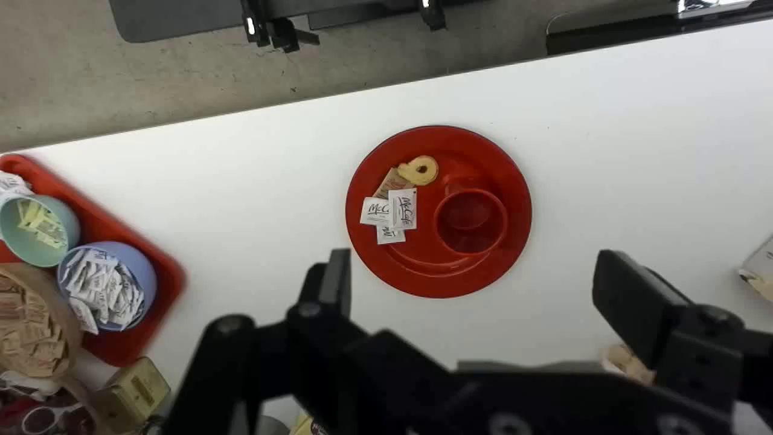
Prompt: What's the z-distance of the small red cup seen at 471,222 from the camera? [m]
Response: It's about 0.63 meters away.

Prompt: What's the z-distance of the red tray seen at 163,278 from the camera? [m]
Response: It's about 0.74 meters away.

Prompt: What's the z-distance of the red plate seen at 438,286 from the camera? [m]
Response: It's about 0.67 meters away.

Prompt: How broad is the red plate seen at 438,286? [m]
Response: I'd put it at 0.26 meters.

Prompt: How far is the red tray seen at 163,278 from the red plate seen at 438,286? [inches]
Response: ~18 inches

